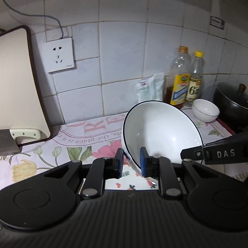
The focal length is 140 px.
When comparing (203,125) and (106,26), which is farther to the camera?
(203,125)

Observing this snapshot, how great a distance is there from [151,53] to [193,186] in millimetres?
460

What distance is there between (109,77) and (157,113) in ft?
0.95

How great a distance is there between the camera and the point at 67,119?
1.600ft

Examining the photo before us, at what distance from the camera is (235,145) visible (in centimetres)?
8.7

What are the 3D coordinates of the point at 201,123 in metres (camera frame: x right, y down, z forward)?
(0.306, 0.001, 0.501)

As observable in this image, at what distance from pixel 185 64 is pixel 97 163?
50.0cm

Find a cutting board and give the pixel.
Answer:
(5,86)

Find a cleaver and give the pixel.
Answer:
(5, 141)

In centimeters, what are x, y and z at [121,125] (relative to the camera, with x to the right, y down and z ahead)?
(-0.8, 0.5, 49.3)

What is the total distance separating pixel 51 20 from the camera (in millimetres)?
266

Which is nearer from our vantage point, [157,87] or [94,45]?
[94,45]

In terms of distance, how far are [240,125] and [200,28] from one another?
460mm

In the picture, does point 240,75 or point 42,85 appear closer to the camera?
point 42,85

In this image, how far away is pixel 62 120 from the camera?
1.586 ft

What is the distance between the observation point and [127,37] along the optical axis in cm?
37.5

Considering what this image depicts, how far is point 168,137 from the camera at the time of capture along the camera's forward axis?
0.691 ft

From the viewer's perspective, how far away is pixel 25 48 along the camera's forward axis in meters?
0.27

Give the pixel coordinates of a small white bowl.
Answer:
[205,110]

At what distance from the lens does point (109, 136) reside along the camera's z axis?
45.3cm

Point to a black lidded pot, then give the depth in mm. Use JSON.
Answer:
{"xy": [237, 101], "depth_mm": 445}
